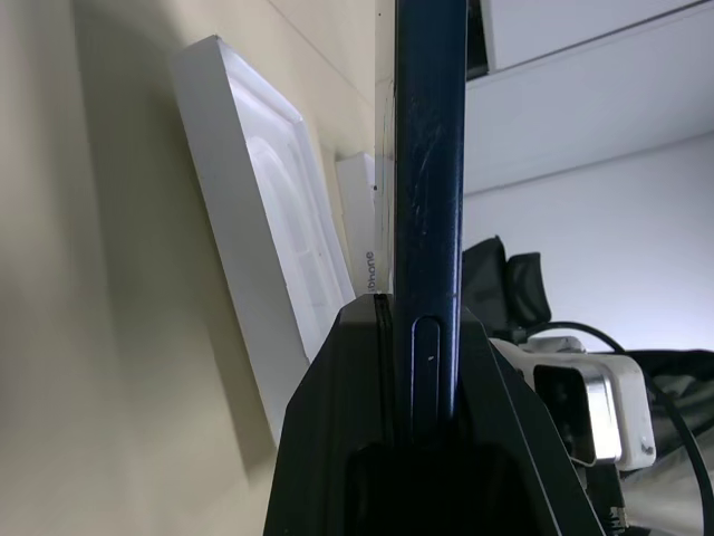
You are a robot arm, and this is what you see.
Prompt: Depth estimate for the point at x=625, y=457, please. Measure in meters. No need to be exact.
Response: The point at x=625, y=457 sits about 0.18 meters away.

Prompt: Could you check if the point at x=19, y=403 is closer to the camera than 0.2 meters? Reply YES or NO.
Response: YES

